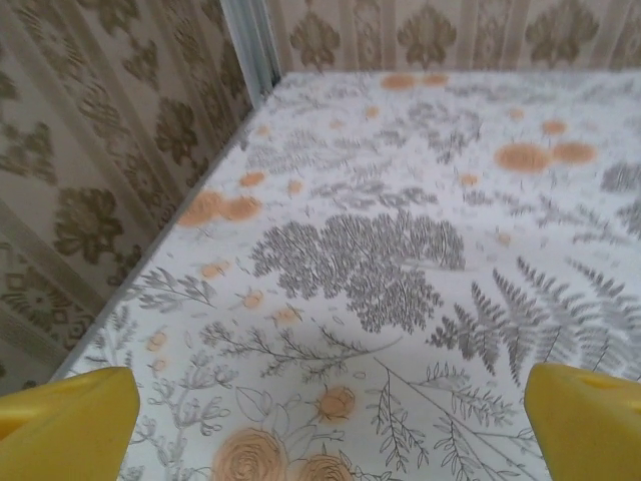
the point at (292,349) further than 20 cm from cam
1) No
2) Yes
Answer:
2
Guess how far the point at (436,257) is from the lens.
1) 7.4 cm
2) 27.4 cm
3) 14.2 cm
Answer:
2
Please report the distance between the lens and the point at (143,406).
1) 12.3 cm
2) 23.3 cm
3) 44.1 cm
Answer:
2
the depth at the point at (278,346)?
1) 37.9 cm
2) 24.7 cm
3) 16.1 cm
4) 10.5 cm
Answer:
2
